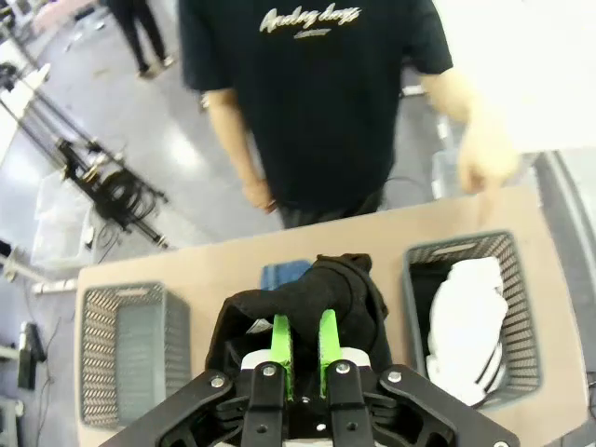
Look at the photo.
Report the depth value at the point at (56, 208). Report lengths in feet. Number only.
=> 6.4
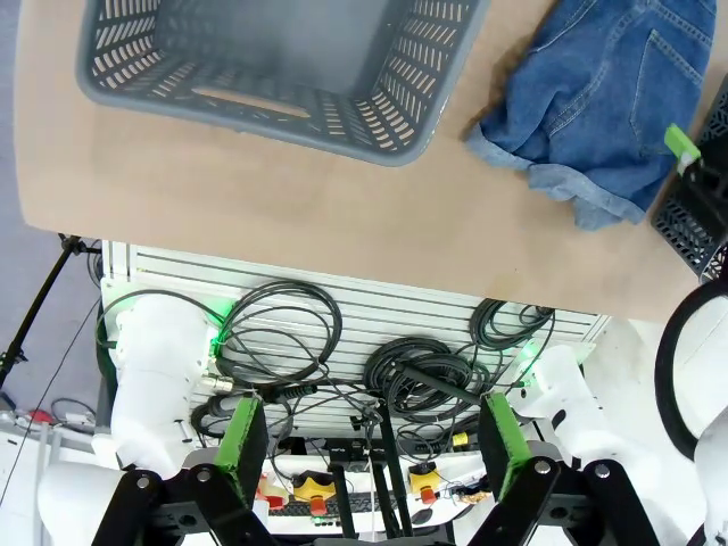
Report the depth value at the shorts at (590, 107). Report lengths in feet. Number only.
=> 1.1
